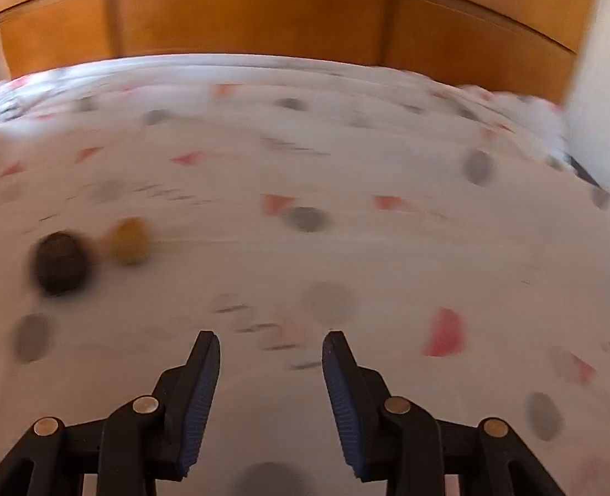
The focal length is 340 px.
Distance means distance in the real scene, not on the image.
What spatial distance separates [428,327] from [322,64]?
381 millimetres

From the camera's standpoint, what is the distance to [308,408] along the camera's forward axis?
0.448ft

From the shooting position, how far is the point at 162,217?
21.1cm

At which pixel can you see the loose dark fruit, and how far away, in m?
[60,263], 0.148 m

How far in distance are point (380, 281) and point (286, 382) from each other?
83mm

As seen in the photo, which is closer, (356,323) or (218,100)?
(356,323)

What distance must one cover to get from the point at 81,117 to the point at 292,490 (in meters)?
0.380

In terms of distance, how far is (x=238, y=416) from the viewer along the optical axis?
0.425 ft

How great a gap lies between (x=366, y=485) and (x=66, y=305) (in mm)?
175

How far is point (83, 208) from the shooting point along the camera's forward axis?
0.207 metres

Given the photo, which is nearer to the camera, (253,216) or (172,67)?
(253,216)

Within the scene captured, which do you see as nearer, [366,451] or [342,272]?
[366,451]

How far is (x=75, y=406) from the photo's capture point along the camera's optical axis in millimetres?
115

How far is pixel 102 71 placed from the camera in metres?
0.372

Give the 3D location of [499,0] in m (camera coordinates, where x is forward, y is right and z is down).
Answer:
(0.342, 0.302, -0.361)

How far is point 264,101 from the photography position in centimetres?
32.2

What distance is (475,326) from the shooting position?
17.8 centimetres

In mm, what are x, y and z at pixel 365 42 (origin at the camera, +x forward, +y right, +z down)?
(409, 92, -284)
